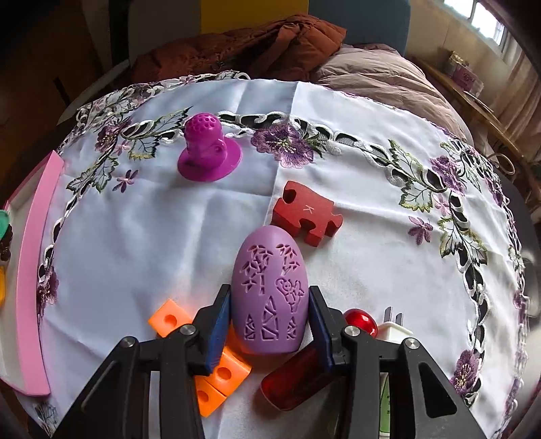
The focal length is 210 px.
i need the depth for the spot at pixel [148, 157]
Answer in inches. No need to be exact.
Maybe 6 in.
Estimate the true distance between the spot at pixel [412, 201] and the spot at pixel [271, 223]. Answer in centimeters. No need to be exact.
The distance is about 13 cm.
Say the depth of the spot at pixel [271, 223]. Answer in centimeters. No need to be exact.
The depth is 14 cm.
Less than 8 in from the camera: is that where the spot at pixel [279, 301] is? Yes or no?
Yes
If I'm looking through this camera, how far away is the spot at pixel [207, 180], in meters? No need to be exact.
Depth: 0.16 m.
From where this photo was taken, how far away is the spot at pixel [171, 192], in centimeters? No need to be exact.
I'd say 15 cm.
